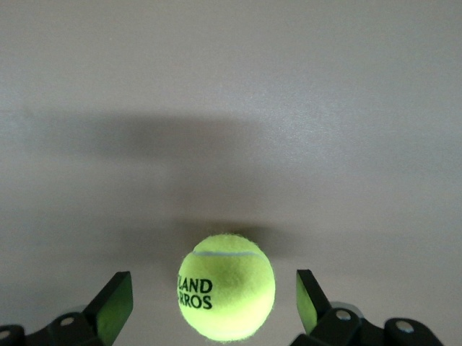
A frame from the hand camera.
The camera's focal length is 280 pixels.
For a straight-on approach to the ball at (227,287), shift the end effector 0.8 cm right and 0.5 cm down.
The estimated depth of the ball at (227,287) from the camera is 16.1 cm.
